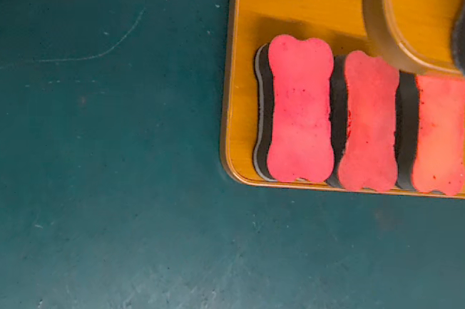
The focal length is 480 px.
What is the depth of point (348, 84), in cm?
25.2
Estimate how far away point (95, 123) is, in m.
0.241
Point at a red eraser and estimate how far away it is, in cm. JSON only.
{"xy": [294, 156], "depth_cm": 24.4}
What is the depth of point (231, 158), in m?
0.254
